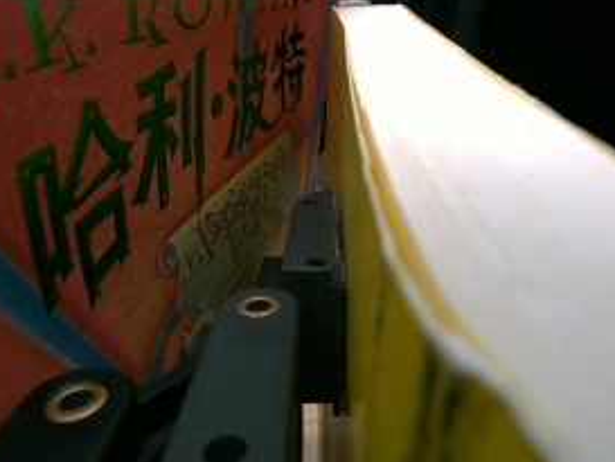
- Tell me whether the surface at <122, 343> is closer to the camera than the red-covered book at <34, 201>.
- No
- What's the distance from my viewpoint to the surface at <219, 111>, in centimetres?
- 11.0 centimetres
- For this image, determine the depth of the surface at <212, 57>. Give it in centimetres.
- 10.3 centimetres
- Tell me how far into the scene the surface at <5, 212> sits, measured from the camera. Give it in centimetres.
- 6.4 centimetres
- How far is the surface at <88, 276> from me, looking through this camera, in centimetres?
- 8.0 centimetres
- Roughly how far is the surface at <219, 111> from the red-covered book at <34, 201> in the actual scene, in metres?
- 0.050 metres
